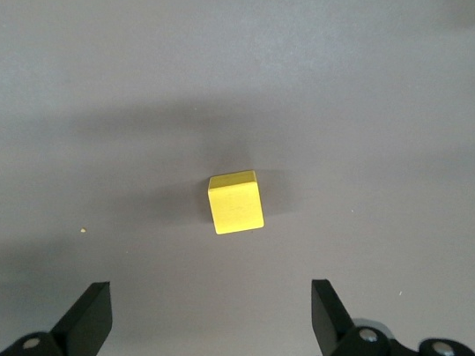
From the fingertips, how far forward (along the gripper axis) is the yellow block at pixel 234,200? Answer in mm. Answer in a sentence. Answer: Ignoring sideways offset, the yellow block at pixel 234,200 is ahead of the fingertips along the gripper's axis by 180 millimeters.
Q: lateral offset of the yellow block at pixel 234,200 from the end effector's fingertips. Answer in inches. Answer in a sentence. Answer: The TCP must translate sideways to align with the yellow block at pixel 234,200, by 0.5 inches to the right.
